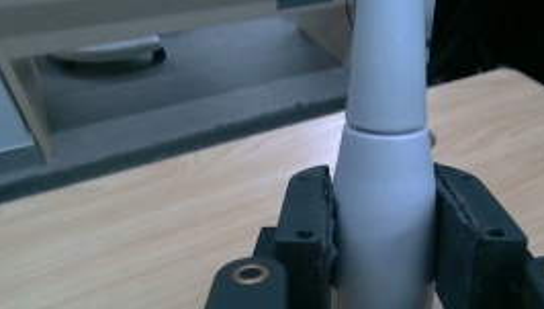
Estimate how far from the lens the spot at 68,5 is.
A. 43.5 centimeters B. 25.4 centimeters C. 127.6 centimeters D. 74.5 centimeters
C. 127.6 centimeters
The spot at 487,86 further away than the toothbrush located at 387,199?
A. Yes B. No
A. Yes
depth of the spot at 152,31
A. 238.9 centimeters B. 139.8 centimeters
B. 139.8 centimeters
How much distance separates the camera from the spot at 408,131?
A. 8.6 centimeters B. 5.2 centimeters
A. 8.6 centimeters
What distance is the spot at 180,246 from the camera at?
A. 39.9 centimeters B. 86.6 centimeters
A. 39.9 centimeters
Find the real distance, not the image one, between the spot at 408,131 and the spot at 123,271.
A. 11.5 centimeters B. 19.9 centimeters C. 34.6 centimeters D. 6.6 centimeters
C. 34.6 centimeters
